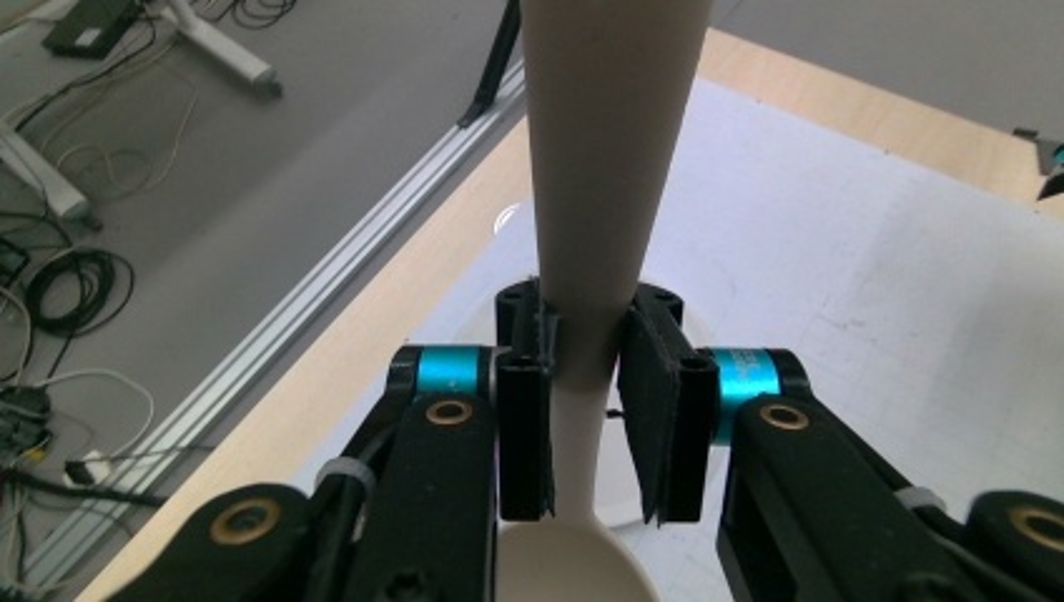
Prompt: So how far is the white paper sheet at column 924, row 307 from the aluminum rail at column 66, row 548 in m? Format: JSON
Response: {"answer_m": 1.398}

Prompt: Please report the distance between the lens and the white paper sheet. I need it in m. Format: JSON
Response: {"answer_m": 0.427}

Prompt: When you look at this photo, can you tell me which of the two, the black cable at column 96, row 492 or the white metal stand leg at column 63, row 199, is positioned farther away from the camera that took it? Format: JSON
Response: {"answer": "white metal stand leg"}

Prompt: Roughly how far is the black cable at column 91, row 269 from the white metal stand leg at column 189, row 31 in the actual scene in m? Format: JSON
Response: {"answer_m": 0.743}

